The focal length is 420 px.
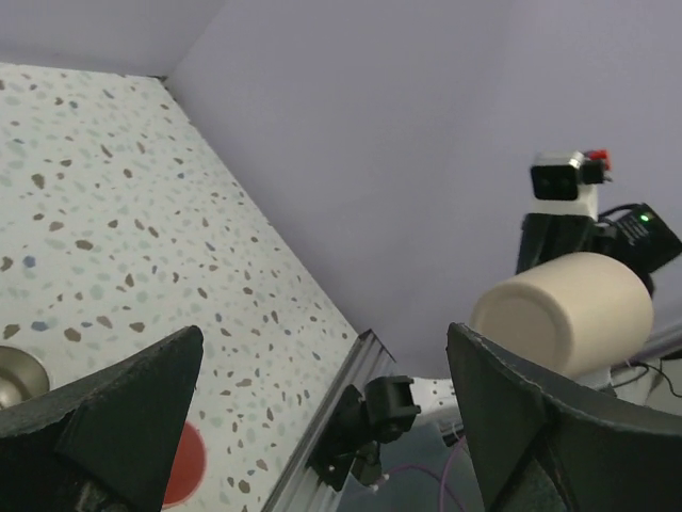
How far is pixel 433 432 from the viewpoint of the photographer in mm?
920

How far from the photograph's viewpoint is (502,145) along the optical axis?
758 mm

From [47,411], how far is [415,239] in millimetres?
820

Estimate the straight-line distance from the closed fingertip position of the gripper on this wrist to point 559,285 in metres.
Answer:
0.179

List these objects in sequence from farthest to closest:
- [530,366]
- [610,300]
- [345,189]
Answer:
[345,189]
[610,300]
[530,366]

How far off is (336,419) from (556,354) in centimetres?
51.0

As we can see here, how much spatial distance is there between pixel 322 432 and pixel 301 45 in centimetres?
72.4

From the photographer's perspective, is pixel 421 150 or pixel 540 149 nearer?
pixel 540 149

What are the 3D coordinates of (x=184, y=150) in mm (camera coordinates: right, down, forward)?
(-320, -212, 811)

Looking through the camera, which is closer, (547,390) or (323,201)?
(547,390)

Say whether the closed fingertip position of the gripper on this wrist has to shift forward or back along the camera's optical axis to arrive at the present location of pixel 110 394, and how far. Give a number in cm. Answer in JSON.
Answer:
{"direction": "back", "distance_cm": 5.9}

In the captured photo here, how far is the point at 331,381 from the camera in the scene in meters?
0.768

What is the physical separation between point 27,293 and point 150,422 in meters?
0.454

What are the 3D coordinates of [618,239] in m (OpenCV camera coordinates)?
(0.261, -0.019, 0.396)

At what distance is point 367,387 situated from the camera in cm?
64.9

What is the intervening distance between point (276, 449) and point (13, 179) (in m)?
0.490

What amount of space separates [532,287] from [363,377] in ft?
2.081

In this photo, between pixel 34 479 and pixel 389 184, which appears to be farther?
pixel 389 184

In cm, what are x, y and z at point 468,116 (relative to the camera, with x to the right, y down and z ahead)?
(22.2, -26.2, 76.2)

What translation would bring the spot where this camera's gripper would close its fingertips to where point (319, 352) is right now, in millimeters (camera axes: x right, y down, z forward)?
(-46, 152, 639)

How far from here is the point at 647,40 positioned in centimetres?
63.5

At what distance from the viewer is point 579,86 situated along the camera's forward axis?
2.248 ft

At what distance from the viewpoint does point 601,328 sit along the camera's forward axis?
0.823 feet

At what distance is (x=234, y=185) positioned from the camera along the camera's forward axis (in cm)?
88.5

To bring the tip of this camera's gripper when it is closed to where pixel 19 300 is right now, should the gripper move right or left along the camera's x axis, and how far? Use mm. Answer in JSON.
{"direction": "left", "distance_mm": 343}

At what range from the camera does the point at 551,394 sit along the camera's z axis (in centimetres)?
8.1

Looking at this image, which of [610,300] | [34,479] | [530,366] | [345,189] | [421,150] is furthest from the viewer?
[345,189]
